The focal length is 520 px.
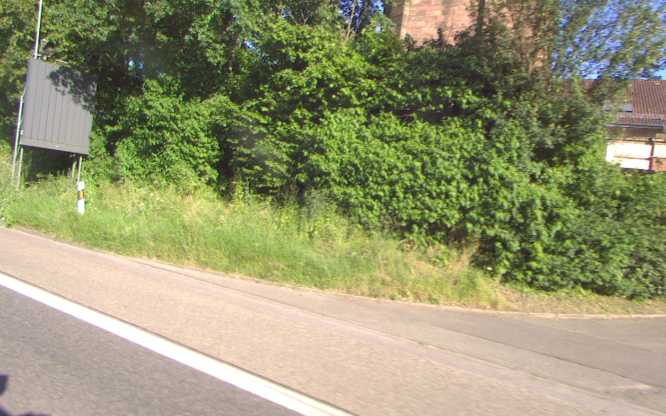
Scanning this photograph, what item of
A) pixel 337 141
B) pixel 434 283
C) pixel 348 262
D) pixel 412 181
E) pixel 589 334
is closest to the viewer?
pixel 589 334

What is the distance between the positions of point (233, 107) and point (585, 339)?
10892 mm

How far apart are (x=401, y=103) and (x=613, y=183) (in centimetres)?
463

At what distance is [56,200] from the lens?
16030 mm

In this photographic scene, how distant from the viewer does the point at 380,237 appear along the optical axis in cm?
988

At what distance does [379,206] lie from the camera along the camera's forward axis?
36.2 ft

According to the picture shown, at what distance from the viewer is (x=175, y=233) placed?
11.3 meters

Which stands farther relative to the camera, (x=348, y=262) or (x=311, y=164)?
(x=311, y=164)

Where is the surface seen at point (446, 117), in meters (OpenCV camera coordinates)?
(2.43, -1.86, 11.00)

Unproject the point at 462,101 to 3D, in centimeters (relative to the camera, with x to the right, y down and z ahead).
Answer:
(261, -207, 1038)

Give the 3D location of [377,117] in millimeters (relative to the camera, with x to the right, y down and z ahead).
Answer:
(1018, -1971, 11824)

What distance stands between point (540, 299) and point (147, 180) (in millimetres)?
13426

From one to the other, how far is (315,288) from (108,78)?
60.6 ft

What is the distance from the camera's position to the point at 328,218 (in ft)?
38.6

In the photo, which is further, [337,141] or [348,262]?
[337,141]

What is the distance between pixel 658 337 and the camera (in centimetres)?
786

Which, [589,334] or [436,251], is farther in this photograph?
[436,251]

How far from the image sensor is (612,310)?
8.97m

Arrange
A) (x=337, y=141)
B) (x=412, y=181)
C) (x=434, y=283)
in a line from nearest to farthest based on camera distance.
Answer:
(x=434, y=283) → (x=412, y=181) → (x=337, y=141)

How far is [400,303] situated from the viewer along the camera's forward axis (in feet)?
29.0

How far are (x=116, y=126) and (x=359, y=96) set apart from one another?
33.6 feet

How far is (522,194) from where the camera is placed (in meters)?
9.45

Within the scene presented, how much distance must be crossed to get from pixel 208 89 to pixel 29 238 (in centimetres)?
666
